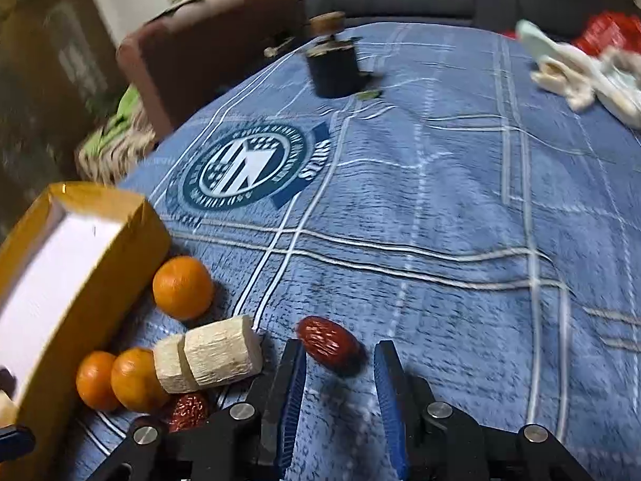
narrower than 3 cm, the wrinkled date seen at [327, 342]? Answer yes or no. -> yes
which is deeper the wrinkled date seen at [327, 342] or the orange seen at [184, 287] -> the orange
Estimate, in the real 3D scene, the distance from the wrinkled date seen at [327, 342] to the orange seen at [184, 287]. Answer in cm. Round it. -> 8 cm
